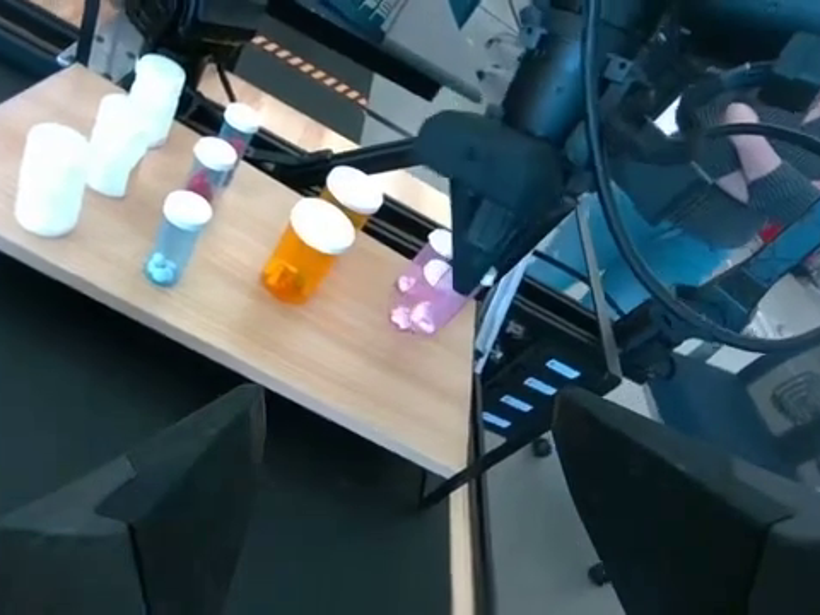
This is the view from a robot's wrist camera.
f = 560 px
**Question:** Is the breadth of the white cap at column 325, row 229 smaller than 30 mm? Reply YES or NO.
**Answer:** NO

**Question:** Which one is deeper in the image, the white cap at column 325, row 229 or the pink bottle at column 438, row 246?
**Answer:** the pink bottle

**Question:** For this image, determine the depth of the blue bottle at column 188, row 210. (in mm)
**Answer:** ~319 mm

